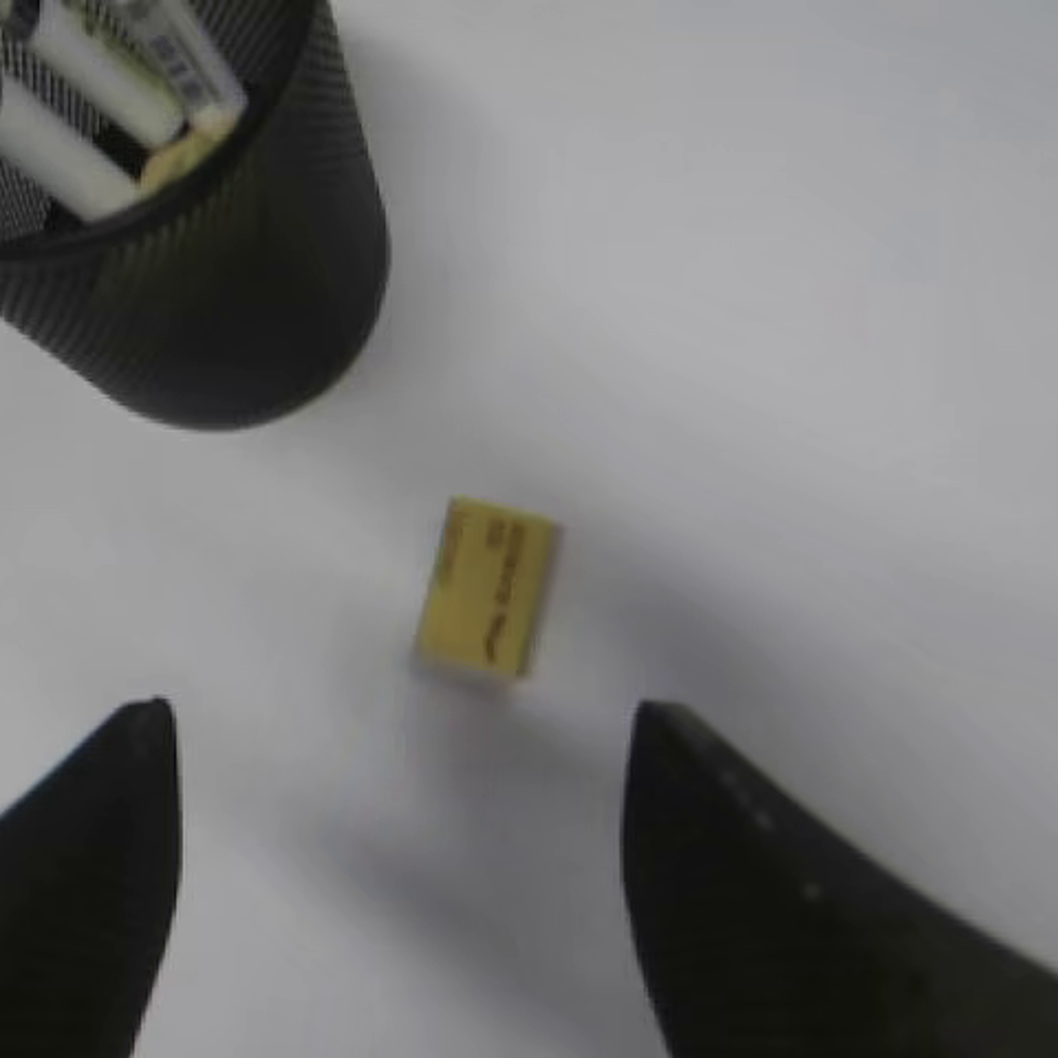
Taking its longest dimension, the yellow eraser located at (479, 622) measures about 32 mm.
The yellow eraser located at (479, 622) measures 22 mm across.
